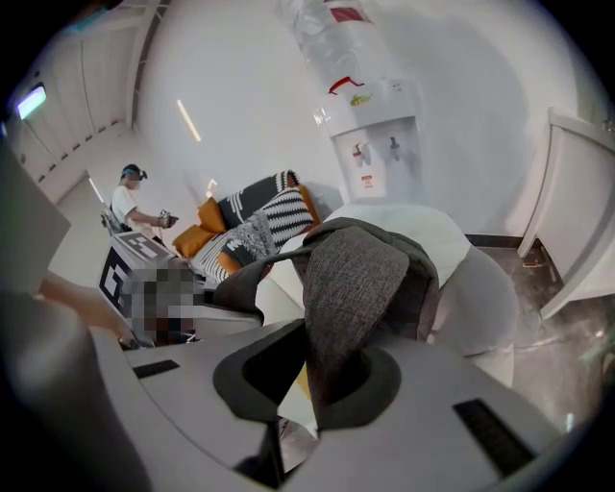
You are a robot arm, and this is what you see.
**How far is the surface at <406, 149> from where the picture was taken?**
About 30.8 cm

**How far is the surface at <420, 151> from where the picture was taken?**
About 29.3 cm

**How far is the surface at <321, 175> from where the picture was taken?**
About 78.4 cm

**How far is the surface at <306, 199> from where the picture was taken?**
About 84.9 cm

